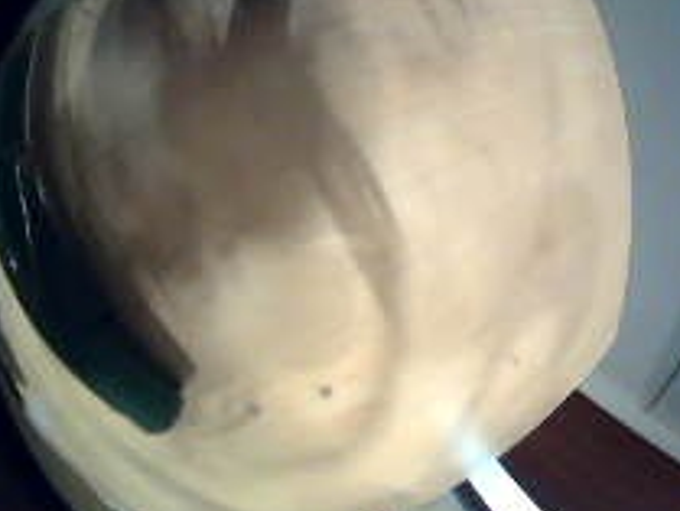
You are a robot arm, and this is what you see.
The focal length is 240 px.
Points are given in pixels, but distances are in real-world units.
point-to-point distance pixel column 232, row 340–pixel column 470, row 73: 13.4 cm
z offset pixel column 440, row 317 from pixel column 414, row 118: 2.9 cm
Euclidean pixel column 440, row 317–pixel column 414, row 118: 8.2 cm
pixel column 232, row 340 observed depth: 9.1 cm
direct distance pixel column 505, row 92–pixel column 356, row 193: 7.6 cm
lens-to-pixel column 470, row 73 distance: 6.6 cm
